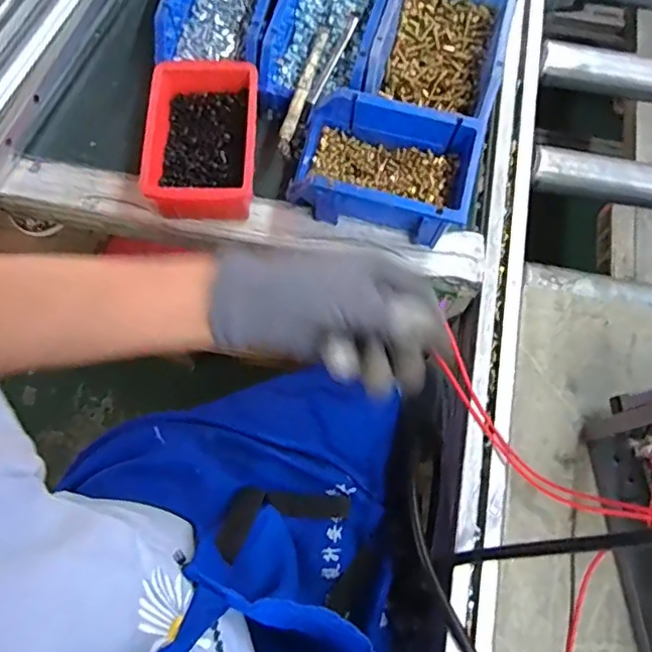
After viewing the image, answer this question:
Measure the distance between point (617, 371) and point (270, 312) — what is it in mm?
370

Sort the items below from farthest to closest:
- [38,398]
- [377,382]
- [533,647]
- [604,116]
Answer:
[604,116]
[38,398]
[533,647]
[377,382]

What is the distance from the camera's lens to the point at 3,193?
0.547 m

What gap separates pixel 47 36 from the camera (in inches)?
23.20

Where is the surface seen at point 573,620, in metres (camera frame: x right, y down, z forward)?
(0.209, 0.248, 0.483)

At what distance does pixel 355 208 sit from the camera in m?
0.529

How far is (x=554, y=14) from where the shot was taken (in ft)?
3.452

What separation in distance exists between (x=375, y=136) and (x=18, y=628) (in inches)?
19.61

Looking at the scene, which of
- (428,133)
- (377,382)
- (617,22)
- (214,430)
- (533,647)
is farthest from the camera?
(617,22)

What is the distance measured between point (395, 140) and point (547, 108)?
112.8 cm

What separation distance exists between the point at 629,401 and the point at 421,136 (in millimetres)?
297

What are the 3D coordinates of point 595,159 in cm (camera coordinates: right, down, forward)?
(30.1, -18.6, 64.9)

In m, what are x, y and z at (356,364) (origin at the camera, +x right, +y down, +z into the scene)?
(0.019, 0.024, 0.353)

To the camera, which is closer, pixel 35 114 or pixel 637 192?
pixel 35 114

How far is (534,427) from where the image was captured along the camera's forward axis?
1.760ft

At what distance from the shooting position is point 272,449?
0.617 metres

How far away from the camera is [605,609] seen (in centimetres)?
48.9

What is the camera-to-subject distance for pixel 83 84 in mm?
603

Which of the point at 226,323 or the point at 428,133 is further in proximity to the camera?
the point at 428,133

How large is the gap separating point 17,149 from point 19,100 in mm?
47

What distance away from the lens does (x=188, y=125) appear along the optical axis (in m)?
0.575

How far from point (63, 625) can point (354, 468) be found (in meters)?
0.472

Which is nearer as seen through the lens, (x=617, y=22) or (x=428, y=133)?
(x=428, y=133)
